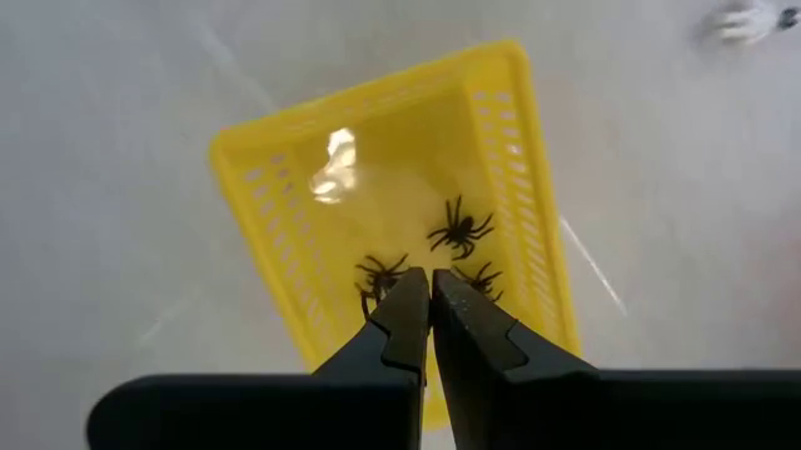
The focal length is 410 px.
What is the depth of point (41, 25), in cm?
17.2
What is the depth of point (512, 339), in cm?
6.9
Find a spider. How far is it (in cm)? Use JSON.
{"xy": [459, 233], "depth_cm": 20.9}
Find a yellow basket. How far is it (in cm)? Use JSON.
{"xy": [432, 126], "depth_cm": 19.0}
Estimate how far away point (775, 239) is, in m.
0.222
